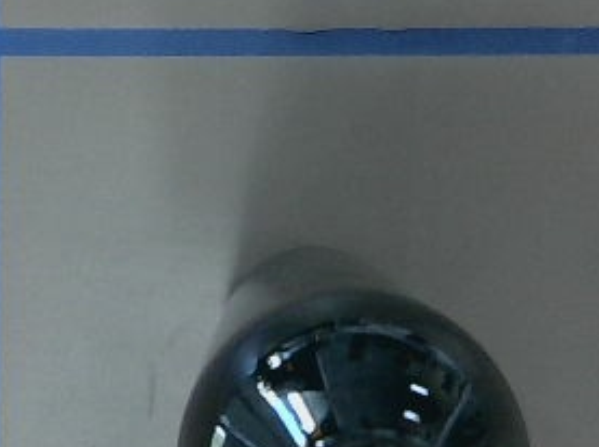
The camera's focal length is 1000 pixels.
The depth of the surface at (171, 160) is 0.352 m.
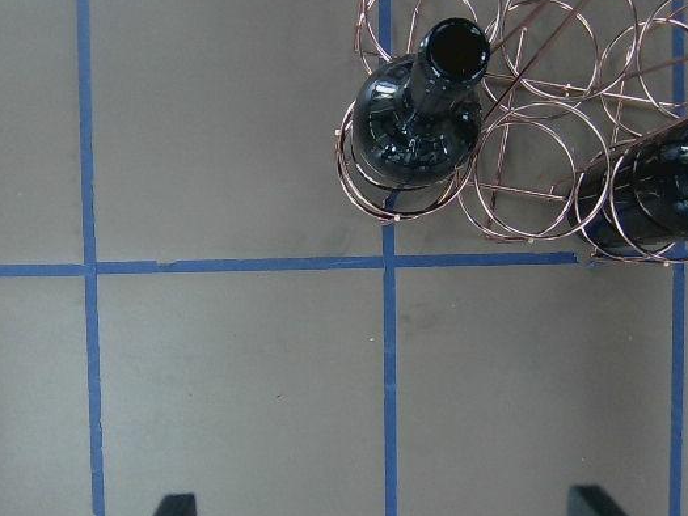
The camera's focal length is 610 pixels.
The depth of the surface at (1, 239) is 0.491 m.
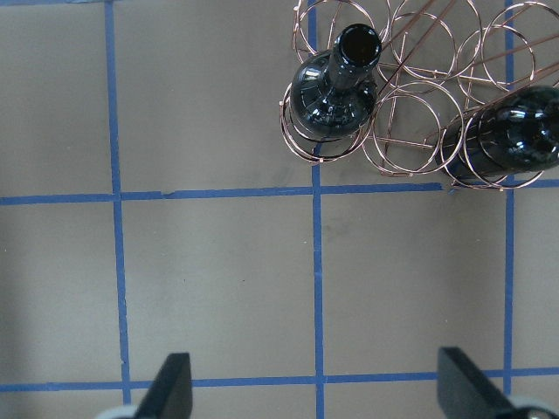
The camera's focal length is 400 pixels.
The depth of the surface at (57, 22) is 0.478 m.
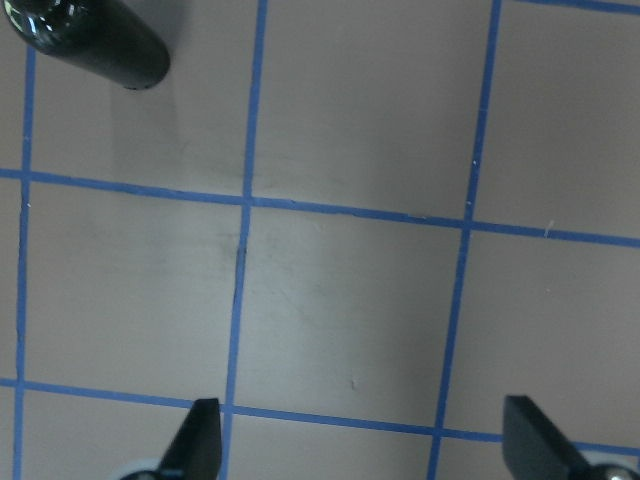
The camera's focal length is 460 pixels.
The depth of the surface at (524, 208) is 0.499 m.
